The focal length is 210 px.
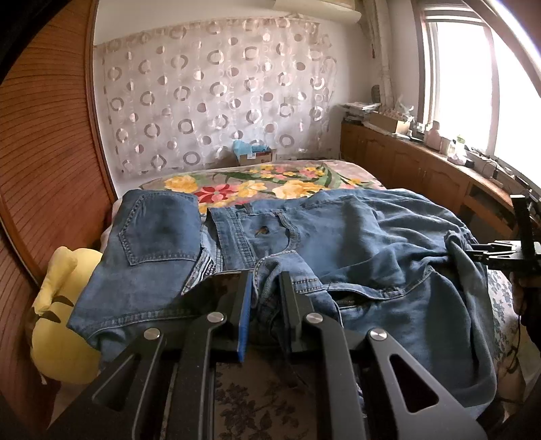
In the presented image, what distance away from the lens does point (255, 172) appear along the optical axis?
4.061ft

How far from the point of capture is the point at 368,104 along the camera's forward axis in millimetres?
1692

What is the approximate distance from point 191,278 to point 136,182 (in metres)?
2.030

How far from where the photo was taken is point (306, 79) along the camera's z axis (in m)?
1.585

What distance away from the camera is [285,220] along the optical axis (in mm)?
345

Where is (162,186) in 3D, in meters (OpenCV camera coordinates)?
(-0.566, -0.226, 1.050)

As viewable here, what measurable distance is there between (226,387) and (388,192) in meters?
0.490

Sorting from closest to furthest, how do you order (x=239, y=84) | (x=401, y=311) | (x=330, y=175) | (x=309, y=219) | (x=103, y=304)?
(x=103, y=304) < (x=401, y=311) < (x=309, y=219) < (x=330, y=175) < (x=239, y=84)

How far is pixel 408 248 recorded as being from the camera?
10.15 inches

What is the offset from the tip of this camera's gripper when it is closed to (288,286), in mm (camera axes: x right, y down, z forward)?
(12, -6, -31)

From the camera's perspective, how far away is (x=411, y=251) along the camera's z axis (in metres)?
0.250

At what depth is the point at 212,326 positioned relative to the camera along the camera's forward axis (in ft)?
0.226

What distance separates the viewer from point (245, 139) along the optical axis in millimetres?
1840

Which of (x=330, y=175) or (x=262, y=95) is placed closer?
(x=330, y=175)

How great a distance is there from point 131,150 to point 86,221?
125.7 cm

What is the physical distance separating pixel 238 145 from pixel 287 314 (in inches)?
75.76

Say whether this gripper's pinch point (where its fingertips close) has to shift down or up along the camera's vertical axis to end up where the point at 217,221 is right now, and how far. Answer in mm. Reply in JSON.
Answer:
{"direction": "up", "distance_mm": 44}

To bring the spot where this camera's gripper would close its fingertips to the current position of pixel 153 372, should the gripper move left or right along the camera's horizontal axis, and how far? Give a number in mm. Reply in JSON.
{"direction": "left", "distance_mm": 33}

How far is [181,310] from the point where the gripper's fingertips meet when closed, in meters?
0.102

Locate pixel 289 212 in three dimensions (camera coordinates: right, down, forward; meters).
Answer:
(0.043, -0.027, 0.368)

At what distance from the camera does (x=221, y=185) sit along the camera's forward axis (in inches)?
42.68

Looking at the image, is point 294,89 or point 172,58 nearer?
point 172,58

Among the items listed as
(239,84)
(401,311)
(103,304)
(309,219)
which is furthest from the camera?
(239,84)

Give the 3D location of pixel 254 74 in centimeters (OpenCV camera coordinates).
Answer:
(-8.9, -135.2, 150.0)

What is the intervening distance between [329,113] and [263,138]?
727 millimetres

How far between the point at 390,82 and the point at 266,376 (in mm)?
2300

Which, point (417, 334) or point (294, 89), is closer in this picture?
point (417, 334)
